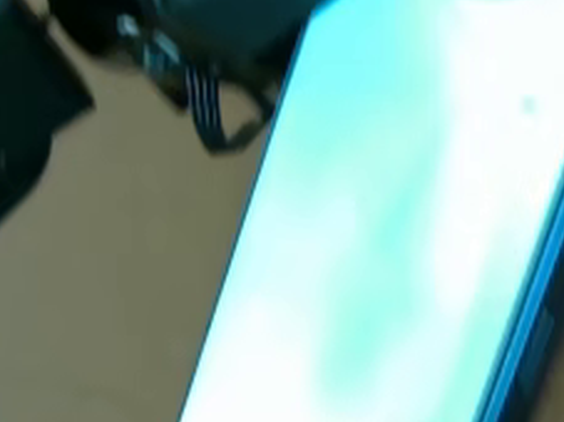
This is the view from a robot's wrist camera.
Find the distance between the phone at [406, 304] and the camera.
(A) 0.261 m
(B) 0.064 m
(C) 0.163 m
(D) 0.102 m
D
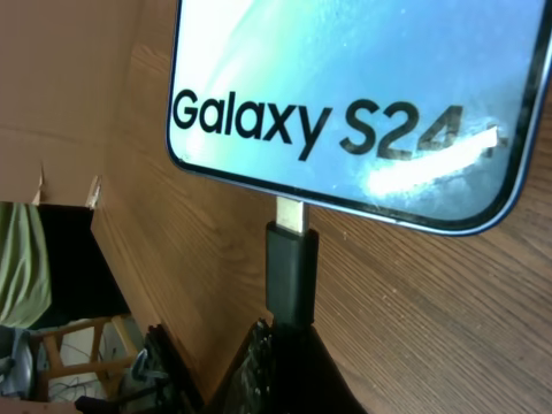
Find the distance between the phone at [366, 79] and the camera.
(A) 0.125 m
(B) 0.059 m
B
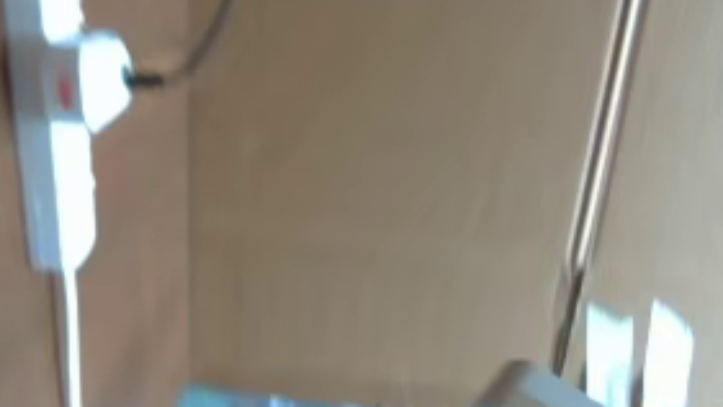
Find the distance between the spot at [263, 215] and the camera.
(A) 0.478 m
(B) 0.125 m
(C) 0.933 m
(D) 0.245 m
C
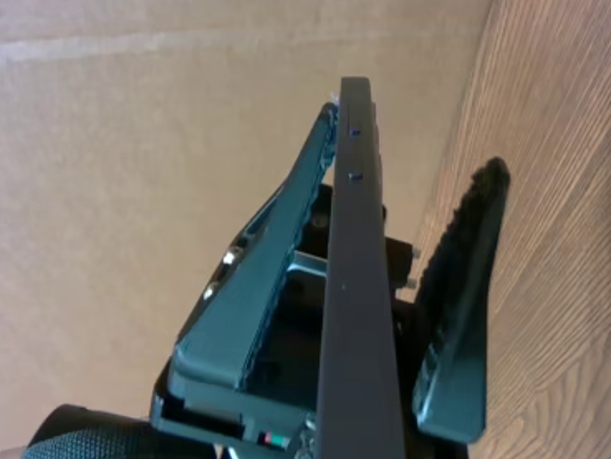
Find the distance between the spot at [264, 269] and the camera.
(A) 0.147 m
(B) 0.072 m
A
